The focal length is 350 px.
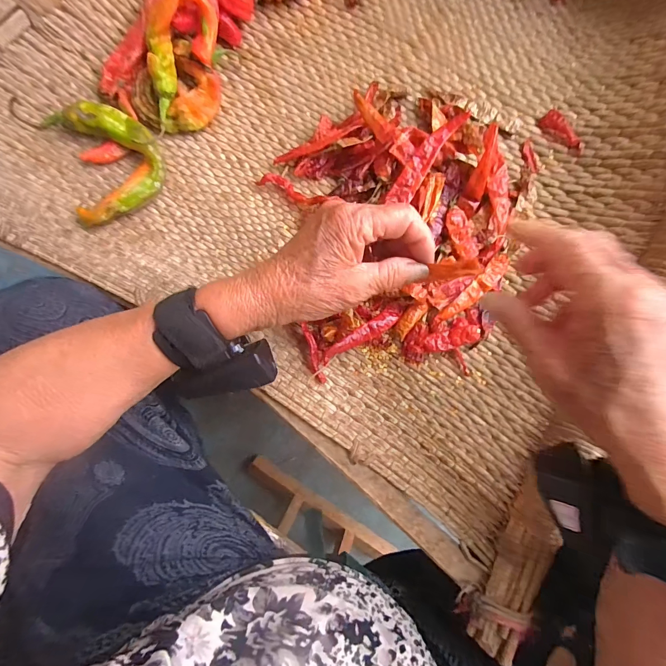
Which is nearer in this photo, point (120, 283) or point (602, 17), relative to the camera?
point (120, 283)

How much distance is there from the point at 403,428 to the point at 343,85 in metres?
0.35

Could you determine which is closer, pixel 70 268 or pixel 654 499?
pixel 654 499

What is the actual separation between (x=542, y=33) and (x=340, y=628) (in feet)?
1.98

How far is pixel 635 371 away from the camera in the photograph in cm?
16.5

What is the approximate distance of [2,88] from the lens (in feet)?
0.97

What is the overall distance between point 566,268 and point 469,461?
0.622ft

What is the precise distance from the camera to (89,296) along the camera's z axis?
0.918 ft

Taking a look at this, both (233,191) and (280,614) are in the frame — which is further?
(233,191)

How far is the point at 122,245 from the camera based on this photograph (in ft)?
1.06

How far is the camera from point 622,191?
0.32 m

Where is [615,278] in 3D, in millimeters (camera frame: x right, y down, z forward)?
(135, -26, 167)

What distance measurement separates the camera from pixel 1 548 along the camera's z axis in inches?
7.00

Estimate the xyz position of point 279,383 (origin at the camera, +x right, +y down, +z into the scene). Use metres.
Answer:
(-0.047, 0.044, 0.308)

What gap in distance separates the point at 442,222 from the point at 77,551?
0.41m

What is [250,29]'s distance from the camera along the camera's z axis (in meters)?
0.38

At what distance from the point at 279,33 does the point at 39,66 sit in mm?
230

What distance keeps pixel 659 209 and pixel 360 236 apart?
0.902 ft

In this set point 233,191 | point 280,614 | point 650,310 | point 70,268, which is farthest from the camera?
point 233,191

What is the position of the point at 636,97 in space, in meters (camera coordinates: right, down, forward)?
(0.296, -0.230, 0.343)

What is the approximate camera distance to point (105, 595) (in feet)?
0.91

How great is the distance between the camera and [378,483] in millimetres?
304

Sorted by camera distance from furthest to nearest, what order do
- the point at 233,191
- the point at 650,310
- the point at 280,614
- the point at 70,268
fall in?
the point at 233,191 > the point at 70,268 > the point at 280,614 > the point at 650,310
